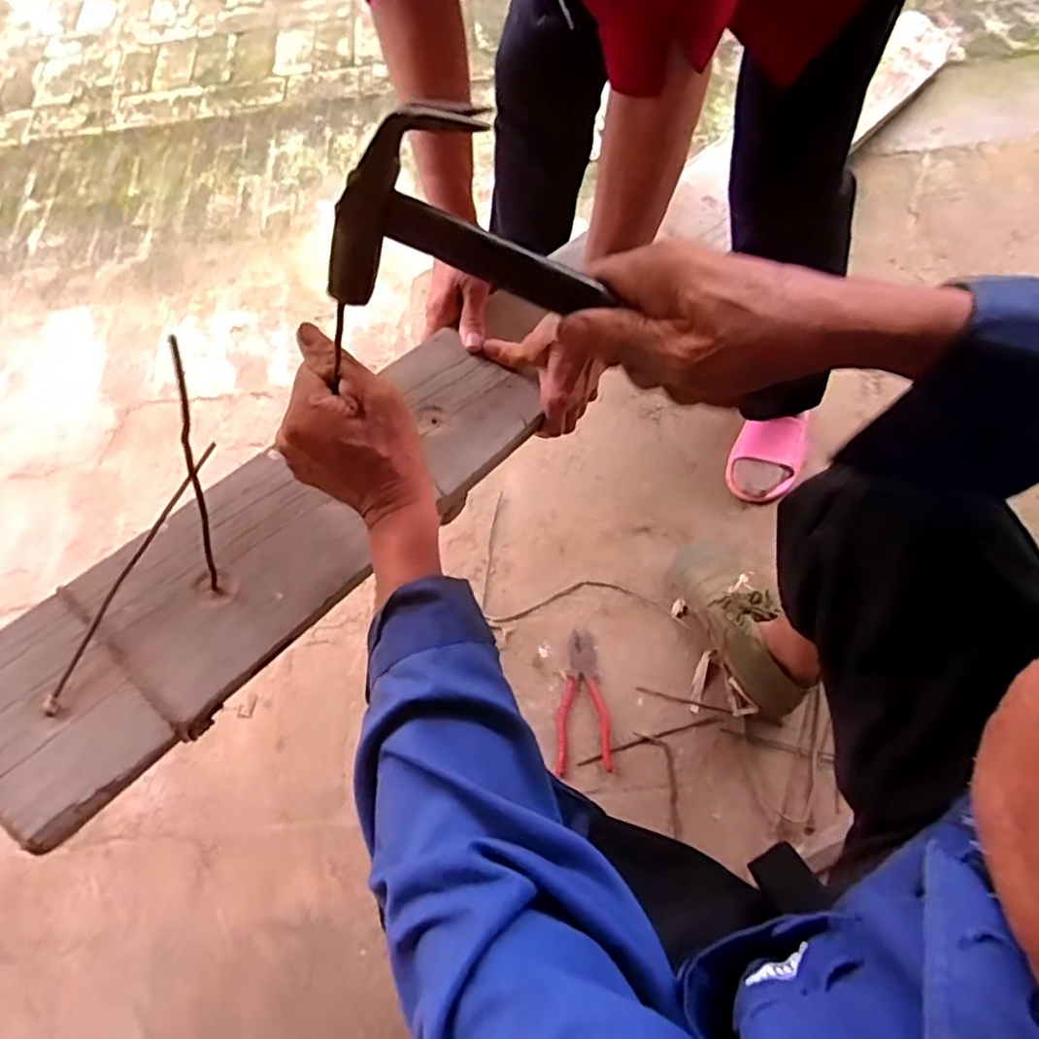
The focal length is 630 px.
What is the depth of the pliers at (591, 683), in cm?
87.5
